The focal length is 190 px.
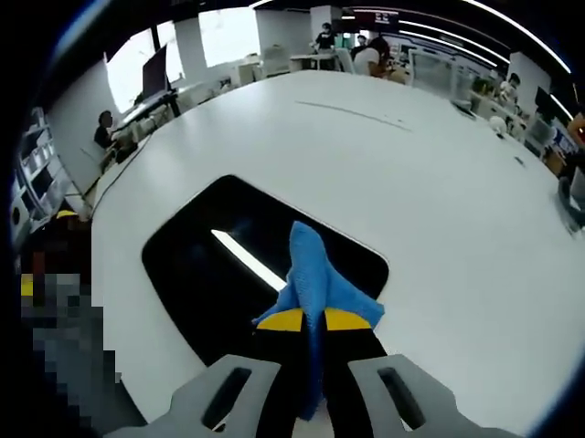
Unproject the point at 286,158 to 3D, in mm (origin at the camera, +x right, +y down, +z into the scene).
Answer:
(-24, -91, 257)

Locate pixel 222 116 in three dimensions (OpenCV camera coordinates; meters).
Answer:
(-0.217, -0.286, 0.423)

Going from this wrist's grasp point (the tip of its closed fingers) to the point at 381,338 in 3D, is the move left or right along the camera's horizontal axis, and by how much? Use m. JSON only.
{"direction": "right", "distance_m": 0.045}

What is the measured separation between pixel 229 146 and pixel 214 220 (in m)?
0.174

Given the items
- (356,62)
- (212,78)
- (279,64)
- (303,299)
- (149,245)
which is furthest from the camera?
(212,78)

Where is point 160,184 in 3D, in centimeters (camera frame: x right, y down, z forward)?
(-24.5, -6.7, 25.8)

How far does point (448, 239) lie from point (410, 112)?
394 millimetres

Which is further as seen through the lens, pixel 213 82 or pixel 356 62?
pixel 213 82

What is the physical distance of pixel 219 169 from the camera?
0.258 meters

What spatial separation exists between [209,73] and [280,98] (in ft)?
16.247

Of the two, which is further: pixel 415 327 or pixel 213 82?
pixel 213 82

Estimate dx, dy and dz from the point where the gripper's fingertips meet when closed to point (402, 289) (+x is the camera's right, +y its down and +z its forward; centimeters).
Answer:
(6.9, -0.2, 0.9)

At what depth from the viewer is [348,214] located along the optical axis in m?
0.187

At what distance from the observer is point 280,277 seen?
14.7 cm

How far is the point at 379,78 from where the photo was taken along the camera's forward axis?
1.538 meters

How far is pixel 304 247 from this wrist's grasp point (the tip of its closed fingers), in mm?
41

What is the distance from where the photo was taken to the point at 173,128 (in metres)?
0.459

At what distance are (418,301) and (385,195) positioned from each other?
11.9 cm

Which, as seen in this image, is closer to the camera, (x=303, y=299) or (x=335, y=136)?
(x=303, y=299)

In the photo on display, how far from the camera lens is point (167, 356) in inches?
4.21

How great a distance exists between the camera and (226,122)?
0.383 metres

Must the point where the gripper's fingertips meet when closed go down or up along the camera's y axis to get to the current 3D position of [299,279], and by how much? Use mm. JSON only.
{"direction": "up", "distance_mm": 21}

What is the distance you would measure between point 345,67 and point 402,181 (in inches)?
81.28

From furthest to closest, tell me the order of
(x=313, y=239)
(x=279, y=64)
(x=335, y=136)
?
(x=279, y=64), (x=335, y=136), (x=313, y=239)

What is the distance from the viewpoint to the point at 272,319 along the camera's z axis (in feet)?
0.295

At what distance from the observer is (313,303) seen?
4.08 inches

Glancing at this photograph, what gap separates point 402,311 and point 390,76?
8.035 feet
